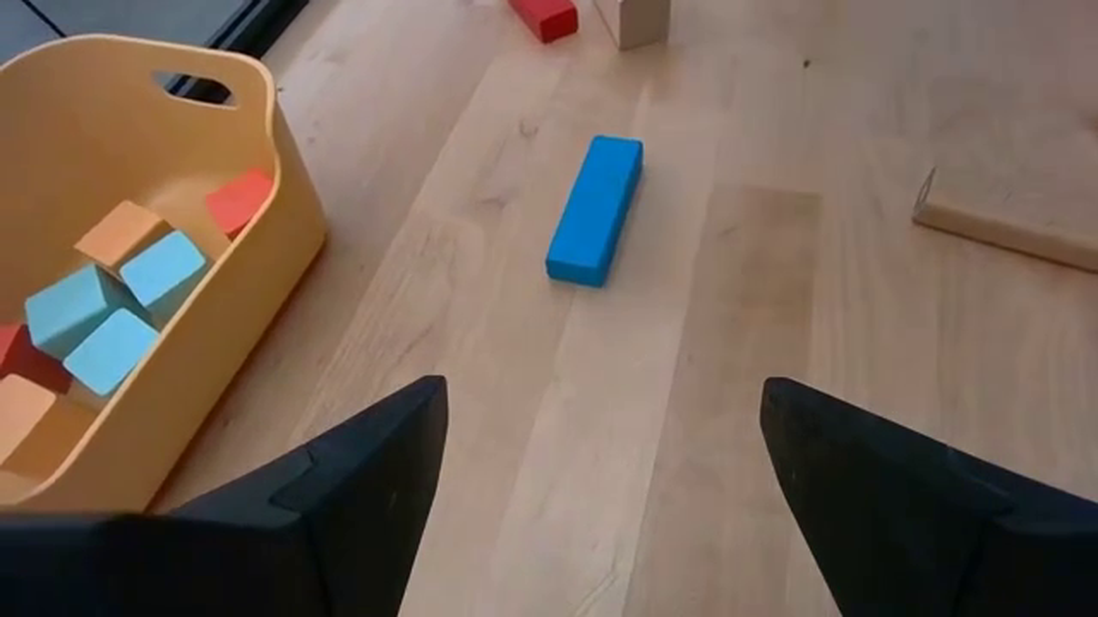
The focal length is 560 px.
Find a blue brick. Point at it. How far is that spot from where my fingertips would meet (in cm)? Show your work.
Where the fingertips would meet: pixel (605, 411), depth ≈ 11.0 cm
Blue brick: pixel (592, 220), depth ≈ 24.0 cm
Forward = object depth - fingertip depth = 24.0 - 11.0 = 13.0 cm
Right of the fingertips ≈ 0.7 cm
Down from the fingertips ≈ -6.0 cm
Straight-line distance = sqrt(forward^2 + right^2 + down^2) = sqrt(13.0^2 + 0.7^2 + (-6.0)^2) = 14.3 cm
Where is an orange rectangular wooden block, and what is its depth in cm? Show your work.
Pixel: (131, 228)
Opposite edges: (96, 261), (150, 211)
Size in the image = sqrt((150 - 96)^2 + (261 - 211)^2) = 74 px
Real size ≈ 3.0 cm
Distance = focal length * real size / size in the image = 560 * 3.0 / 74 = 22.7 cm
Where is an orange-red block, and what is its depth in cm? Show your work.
Pixel: (234, 203)
Opposite edges: (217, 220), (264, 173)
Size in the image = sqrt((264 - 217)^2 + (220 - 173)^2) = 66 px
Real size ≈ 2.9 cm
Distance = focal length * real size / size in the image = 560 * 2.9 / 66 = 24.6 cm
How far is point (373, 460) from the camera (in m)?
0.073
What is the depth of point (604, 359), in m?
0.222
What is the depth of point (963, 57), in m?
0.284
